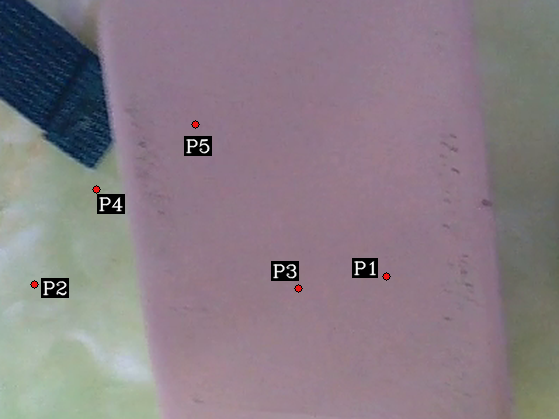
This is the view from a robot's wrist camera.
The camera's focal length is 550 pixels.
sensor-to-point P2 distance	150 millimeters.
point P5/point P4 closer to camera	Point P5.
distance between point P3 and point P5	36 millimeters.
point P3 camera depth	100 millimeters.
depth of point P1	96 millimeters.
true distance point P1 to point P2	103 millimeters.
